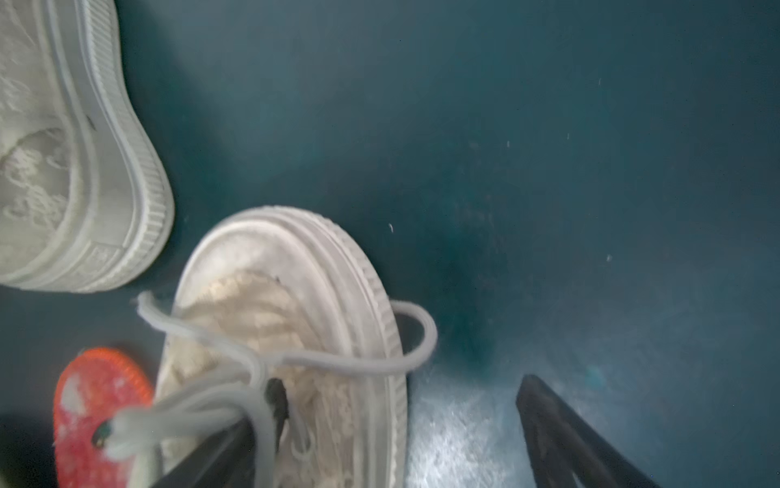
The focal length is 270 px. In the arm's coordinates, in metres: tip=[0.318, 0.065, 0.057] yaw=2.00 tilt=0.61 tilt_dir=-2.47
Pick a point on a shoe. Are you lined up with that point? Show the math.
Shoe: pixel (85, 188)
Where the gripper would land if lowered vertically: (409, 360)
Gap right in the image ≈ -0.148 m
Gap up in the image ≈ 0.075 m
Image right, in the arm's axes = (cos(yaw), sin(yaw)) = (cos(2.00), sin(2.00)) = (-0.416, 0.909)
Image up, in the arm's axes = (-sin(yaw), cos(yaw)) = (-0.909, -0.416)
Move = gap right × image right + gap up × image up = -0.148 × (-0.416, 0.909) + 0.075 × (-0.909, -0.416) = (-0.007, -0.166) m
Goal = tip + move = (0.318, 0.065) + (-0.007, -0.166) = (0.311, -0.101) m
Length of the move = √((-0.007)² + (-0.166)²) = 0.166 m
Lined up (within 0.02 m)? 0.166 ≥ 0.02, so no
